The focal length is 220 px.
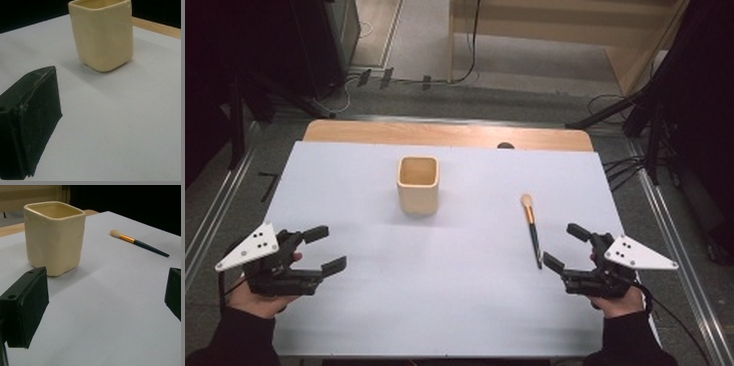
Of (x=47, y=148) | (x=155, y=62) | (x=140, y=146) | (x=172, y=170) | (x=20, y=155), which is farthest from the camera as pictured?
(x=155, y=62)

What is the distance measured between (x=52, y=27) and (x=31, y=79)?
57.2cm

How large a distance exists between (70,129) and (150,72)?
0.172 meters

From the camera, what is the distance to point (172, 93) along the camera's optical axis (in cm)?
31.1

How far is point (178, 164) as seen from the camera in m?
0.215

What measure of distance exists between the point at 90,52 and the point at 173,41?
0.203 m

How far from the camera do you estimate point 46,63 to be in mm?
449

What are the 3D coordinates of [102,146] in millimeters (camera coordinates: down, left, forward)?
(63, -15, 254)

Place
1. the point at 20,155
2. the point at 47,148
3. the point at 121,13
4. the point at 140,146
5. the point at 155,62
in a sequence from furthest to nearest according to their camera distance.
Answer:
the point at 155,62, the point at 121,13, the point at 47,148, the point at 140,146, the point at 20,155

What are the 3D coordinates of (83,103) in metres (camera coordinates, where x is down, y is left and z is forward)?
(0.019, 0.009, 0.326)

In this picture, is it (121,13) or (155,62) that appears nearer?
(121,13)

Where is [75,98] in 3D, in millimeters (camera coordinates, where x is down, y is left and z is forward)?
(12, 21, 341)

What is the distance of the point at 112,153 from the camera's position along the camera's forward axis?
0.794 ft

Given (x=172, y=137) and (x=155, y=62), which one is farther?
(x=155, y=62)

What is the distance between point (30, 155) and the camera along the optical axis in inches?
3.15

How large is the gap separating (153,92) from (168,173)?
137 mm

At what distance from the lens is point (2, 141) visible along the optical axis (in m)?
0.074

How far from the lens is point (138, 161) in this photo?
0.228 metres

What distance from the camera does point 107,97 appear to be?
32.9cm

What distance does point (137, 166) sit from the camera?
22.3cm

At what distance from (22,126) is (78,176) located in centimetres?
17.0

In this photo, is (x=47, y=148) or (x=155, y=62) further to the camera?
(x=155, y=62)

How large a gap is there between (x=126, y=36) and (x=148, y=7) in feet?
3.628
